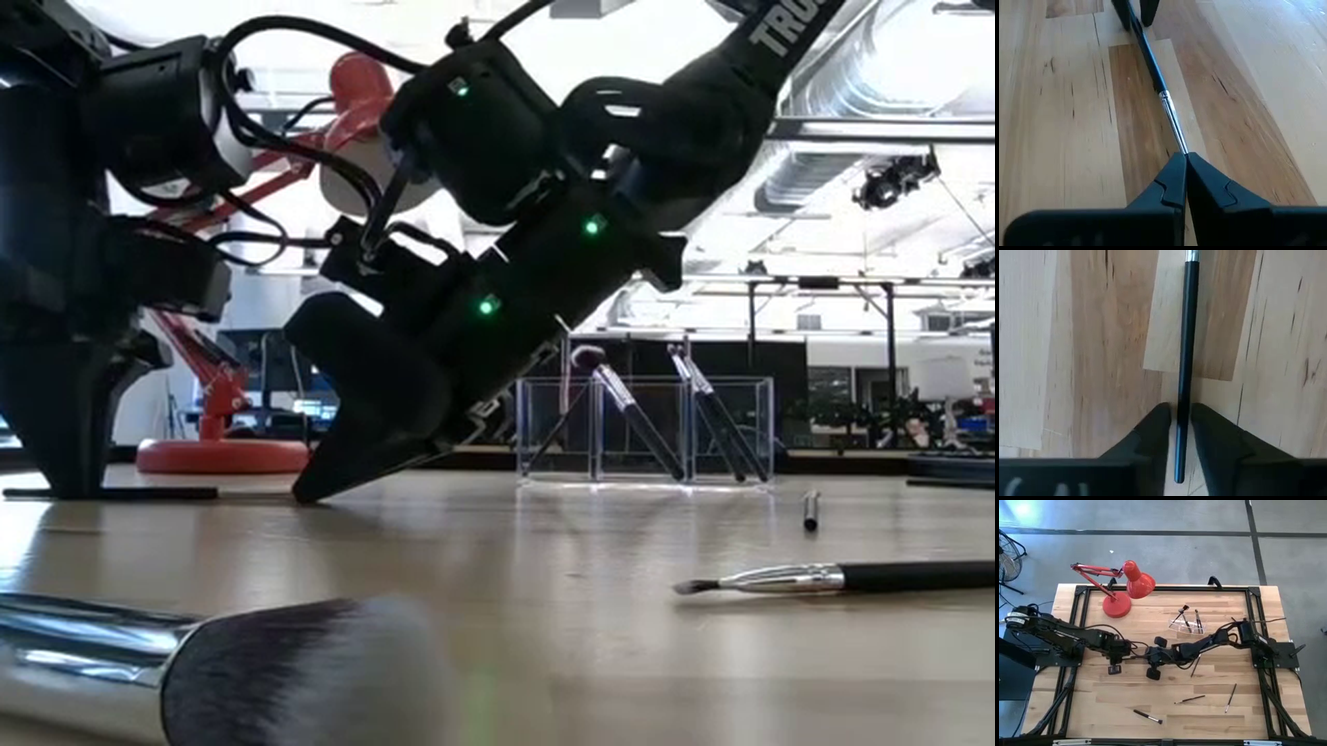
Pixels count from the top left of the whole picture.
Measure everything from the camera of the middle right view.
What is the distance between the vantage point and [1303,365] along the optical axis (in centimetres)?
10.7

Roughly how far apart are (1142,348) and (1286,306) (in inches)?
2.76

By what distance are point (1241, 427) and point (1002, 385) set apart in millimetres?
116

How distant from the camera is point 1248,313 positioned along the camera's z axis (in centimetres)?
10.3

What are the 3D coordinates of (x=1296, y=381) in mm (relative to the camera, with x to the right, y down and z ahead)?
(66, 4, 108)

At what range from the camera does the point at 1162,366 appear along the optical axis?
0.104m

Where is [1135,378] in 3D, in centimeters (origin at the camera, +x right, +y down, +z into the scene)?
(-1.3, 0.2, 10.4)

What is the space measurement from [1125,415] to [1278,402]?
76mm

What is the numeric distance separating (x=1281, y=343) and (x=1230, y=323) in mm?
27

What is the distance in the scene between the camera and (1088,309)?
10.0 centimetres

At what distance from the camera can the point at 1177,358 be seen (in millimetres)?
104

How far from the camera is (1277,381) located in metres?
0.107

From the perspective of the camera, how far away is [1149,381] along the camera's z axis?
10.5 centimetres

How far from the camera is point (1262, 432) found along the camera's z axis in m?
0.110
